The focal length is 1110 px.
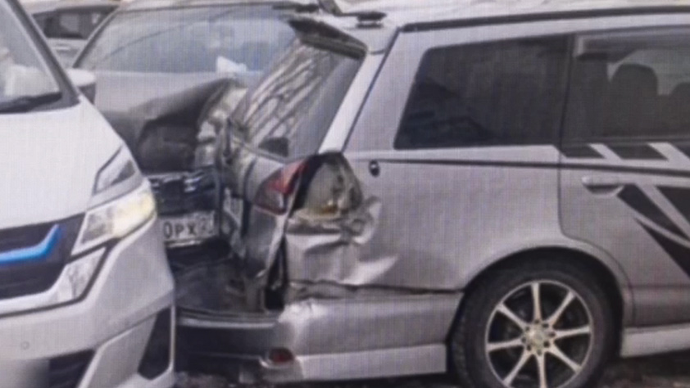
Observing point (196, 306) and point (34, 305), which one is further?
point (196, 306)

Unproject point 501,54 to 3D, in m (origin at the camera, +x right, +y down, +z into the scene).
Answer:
(0.58, -0.52, 4.13)

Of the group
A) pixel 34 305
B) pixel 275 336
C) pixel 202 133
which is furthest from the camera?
pixel 202 133

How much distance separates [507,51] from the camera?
163 inches

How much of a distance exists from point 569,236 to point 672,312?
55 cm

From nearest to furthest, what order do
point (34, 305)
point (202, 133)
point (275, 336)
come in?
point (34, 305) → point (275, 336) → point (202, 133)

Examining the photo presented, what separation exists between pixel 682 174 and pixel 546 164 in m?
0.55

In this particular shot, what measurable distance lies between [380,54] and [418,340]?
1.04 meters

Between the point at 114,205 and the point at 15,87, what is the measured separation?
34.7 inches

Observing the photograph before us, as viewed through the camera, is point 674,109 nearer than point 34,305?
No

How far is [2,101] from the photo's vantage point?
4.08 m

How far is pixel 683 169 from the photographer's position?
13.8ft

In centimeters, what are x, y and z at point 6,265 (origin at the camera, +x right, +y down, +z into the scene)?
(-100, 21, 329)

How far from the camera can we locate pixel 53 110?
13.4 feet

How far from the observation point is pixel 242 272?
13.8 feet

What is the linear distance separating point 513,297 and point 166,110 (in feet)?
6.76

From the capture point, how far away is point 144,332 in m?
3.64

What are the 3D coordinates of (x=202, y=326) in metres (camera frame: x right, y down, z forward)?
(-0.52, 0.48, 4.09)

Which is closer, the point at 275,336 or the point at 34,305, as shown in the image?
the point at 34,305

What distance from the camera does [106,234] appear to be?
357 cm

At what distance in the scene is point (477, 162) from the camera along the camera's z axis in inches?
157

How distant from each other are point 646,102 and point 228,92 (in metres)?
2.18

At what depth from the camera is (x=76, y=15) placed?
13.4 m
